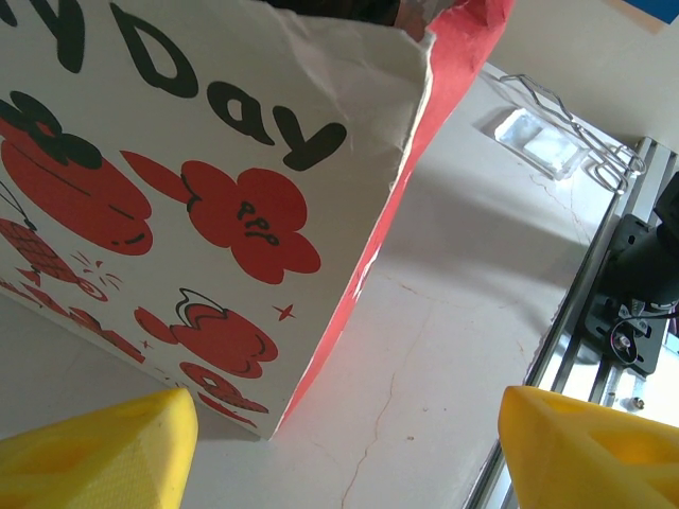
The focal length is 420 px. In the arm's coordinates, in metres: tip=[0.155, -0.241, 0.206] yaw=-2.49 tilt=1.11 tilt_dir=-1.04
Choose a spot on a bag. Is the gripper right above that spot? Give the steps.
Bag: pixel (210, 156)
Where the gripper would land: (270, 507)
Gap right in the picture ≈ -0.039 m
Gap up in the picture ≈ 0.051 m
Picture right, in the arm's axes = (cos(yaw), sin(yaw)) = (cos(-2.49), sin(-2.49)) = (-0.795, -0.606)
Picture up, in the arm's axes = (-sin(yaw), cos(yaw)) = (0.606, -0.795)
Move = gap right · picture right + gap up · picture up = -0.039 · (-0.795, -0.606) + 0.051 · (0.606, -0.795) = (0.062, -0.017) m
New position = tip + move = (0.155, -0.241) + (0.062, -0.017) = (0.217, -0.258) m
Distance to move = √(0.062² + (-0.017)²) = 0.064 m
Lined up (within 0.02 m)? 0.064 ≥ 0.02, so no
